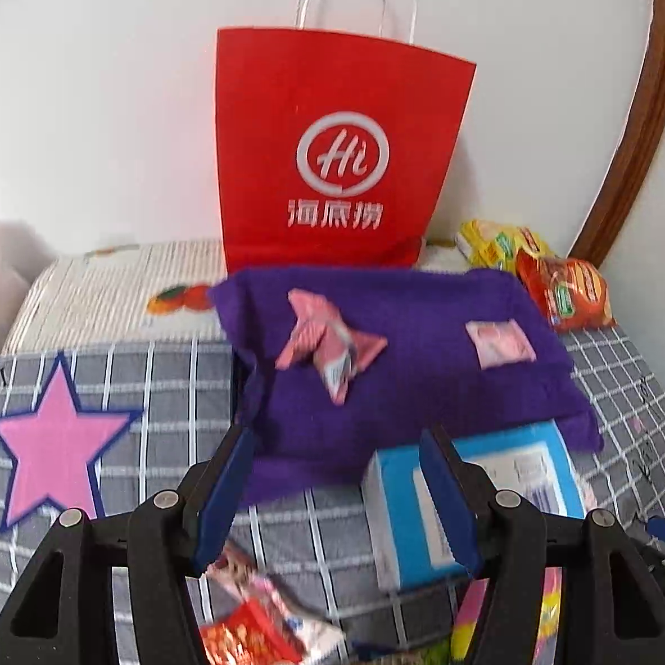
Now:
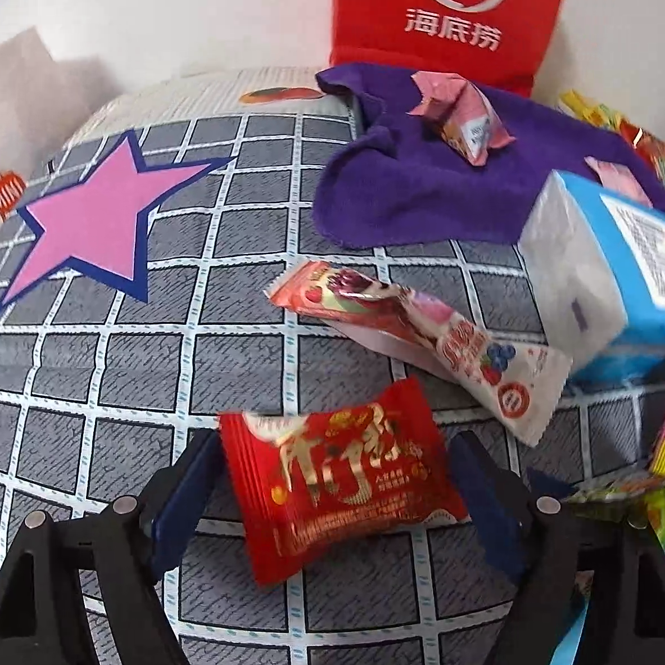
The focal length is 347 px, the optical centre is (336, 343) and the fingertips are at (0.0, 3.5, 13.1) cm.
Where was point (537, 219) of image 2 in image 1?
[369, 477]
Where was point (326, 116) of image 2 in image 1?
[217, 343]
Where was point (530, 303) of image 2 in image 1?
[365, 532]
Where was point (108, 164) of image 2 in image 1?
[51, 396]
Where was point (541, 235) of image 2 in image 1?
[370, 490]
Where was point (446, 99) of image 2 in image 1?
[308, 345]
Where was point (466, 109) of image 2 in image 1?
[326, 350]
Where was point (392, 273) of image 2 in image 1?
[261, 531]
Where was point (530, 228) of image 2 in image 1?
[366, 480]
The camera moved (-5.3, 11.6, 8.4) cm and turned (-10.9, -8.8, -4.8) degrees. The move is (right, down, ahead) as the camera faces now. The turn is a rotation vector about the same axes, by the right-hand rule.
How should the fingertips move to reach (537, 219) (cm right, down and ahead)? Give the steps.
In image 1: (369, 477)
Lens distortion: too large to triangulate
Depth by eye ≈ 14.8 cm
Right of the camera ≈ 10.3 cm
Down from the camera ≈ -6.4 cm
Offset = (right, down, depth) - fingertips = (10.3, -6.4, 14.8) - (0.0, 3.5, 13.1) = (10.3, -9.9, 1.7) cm
Would closing now pinch that exact spot? no
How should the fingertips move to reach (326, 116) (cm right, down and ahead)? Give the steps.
In image 1: (217, 343)
Lens distortion: too large to triangulate
Depth by eye ≈ 23.8 cm
Right of the camera ≈ -0.8 cm
Down from the camera ≈ -18.4 cm
Offset = (right, down, depth) - fingertips = (-0.8, -18.4, 23.8) - (0.0, 3.5, 13.1) = (-0.8, -21.9, 10.7) cm
Would closing now pinch that exact spot? no
